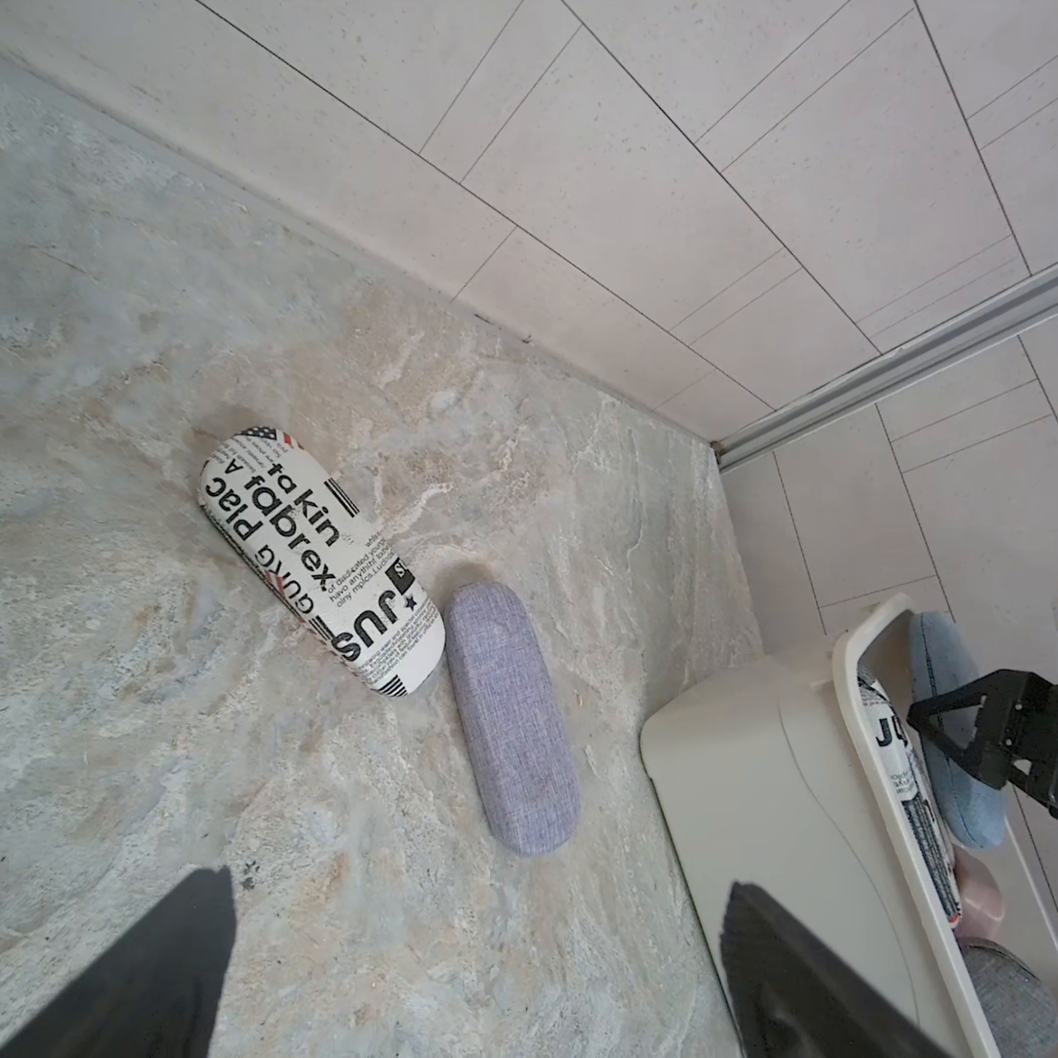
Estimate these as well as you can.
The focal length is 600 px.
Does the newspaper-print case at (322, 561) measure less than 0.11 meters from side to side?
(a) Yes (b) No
(a)
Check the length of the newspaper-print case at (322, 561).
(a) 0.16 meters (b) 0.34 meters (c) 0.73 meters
(a)
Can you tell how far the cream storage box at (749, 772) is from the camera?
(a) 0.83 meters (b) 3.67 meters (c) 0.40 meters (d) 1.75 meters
(c)
